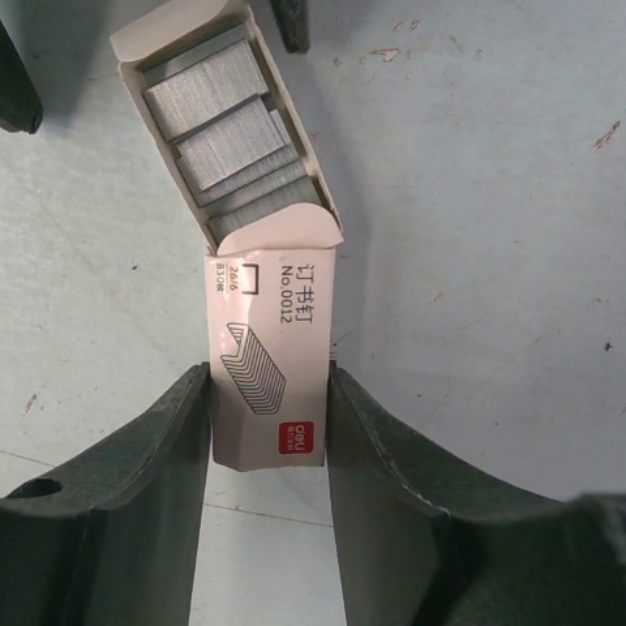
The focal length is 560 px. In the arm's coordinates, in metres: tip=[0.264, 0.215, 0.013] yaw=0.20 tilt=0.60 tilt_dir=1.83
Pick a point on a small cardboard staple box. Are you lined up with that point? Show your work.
Small cardboard staple box: pixel (273, 257)
Spot straight below the gripper: (265, 376)
Error right in the picture ≈ 0.003 m
Error up in the picture ≈ 0.035 m
Picture right, in the arm's axes = (cos(yaw), sin(yaw)) = (cos(0.20), sin(0.20)) = (0.980, 0.199)
Picture up, in the arm's axes = (-sin(yaw), cos(yaw)) = (-0.199, 0.980)
Move = error right × picture right + error up × picture up = 0.003 × (0.980, 0.199) + 0.035 × (-0.199, 0.980) = (-0.004, 0.035) m
Target = tip + move = (0.264, 0.215) + (-0.004, 0.035) = (0.260, 0.250) m
Distance to move = √((-0.004)² + 0.035²) = 0.035 m
Lined up (within 0.02 m)? 0.035 ≥ 0.02, so no
